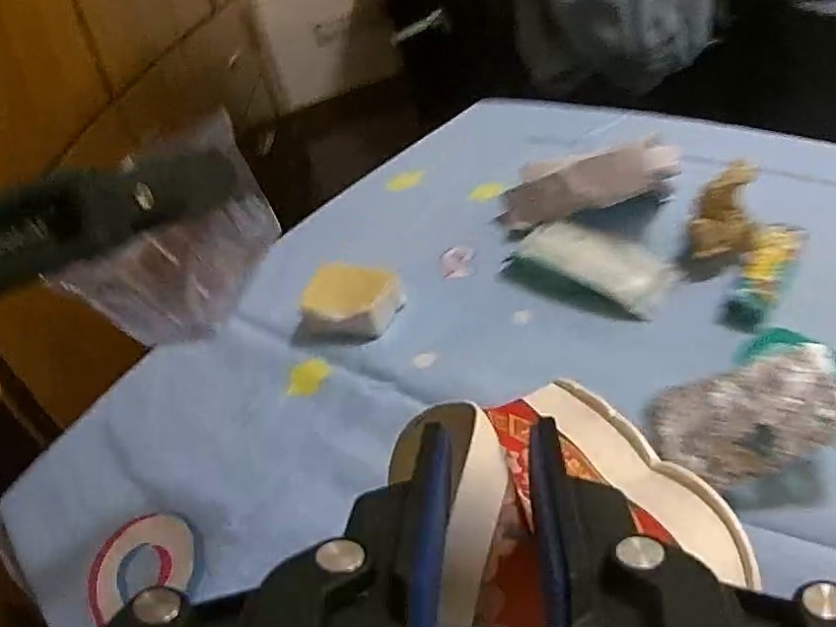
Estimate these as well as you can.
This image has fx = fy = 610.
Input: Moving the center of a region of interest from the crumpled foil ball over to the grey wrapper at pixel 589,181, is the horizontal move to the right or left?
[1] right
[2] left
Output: 2
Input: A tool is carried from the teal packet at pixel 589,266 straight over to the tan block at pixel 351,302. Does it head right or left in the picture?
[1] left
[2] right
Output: 1
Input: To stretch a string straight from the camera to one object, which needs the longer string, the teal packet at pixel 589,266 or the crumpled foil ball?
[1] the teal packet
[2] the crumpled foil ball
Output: 1
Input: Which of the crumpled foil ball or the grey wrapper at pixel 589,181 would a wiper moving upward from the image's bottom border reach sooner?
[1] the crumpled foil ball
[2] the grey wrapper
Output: 1
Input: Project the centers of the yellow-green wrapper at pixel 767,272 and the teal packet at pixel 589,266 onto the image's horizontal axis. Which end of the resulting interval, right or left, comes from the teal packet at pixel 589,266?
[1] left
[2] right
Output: 1
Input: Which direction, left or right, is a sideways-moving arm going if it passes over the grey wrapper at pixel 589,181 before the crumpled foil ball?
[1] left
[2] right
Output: 2
